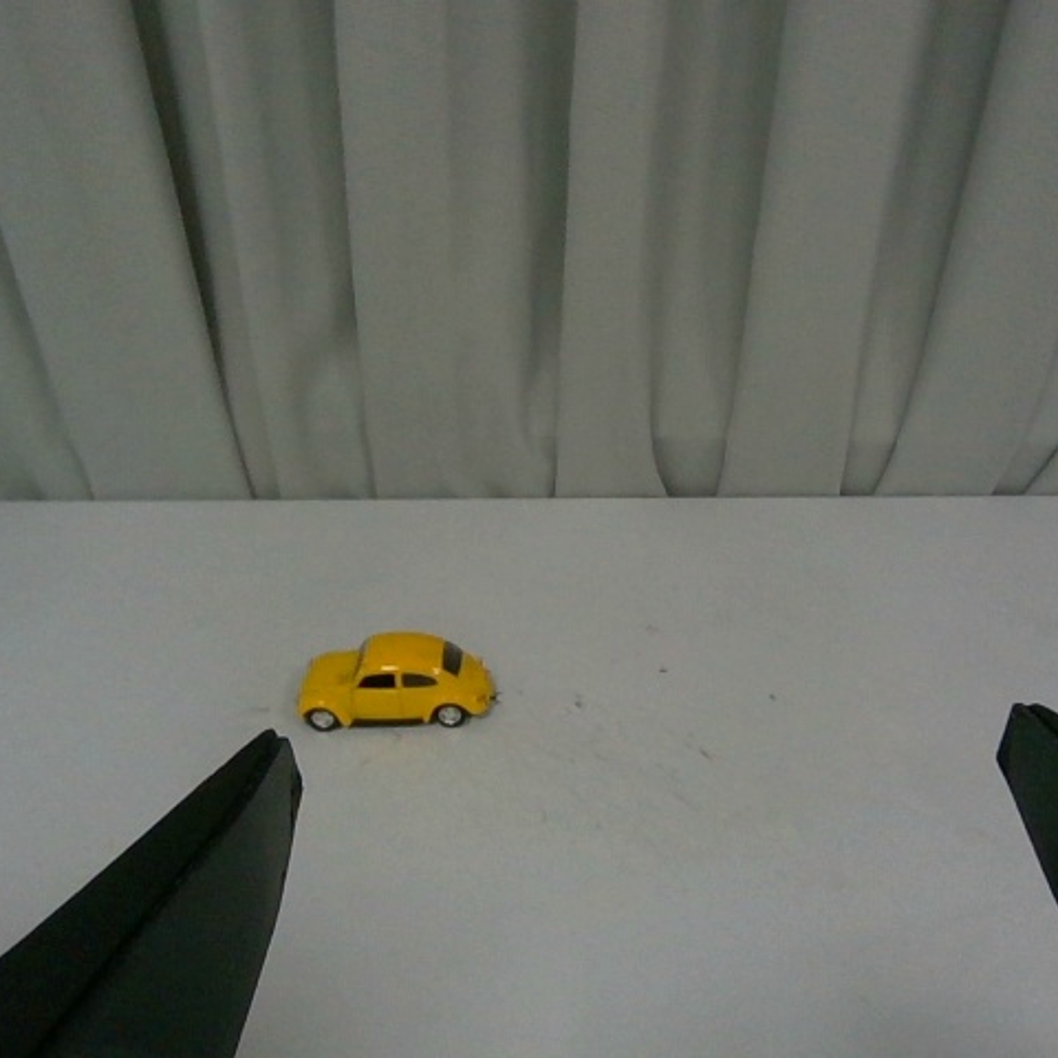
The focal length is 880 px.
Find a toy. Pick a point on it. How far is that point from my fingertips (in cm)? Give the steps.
Where the fingertips would meet: pixel (609, 736), depth ≈ 10.0 cm
Toy: pixel (411, 677), depth ≈ 44.6 cm
Forward = object depth − fingertip depth = 44.6 − 10.0 = 34.6 cm
Right of the fingertips ≈ -7.4 cm
Down from the fingertips ≈ 4.8 cm
Distance = √(forward² + right² + down²) = √(34.6² + (-7.4)² + 4.8²) = 35.7 cm
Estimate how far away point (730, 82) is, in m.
0.520
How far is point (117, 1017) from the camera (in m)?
0.071
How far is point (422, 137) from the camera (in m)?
0.518
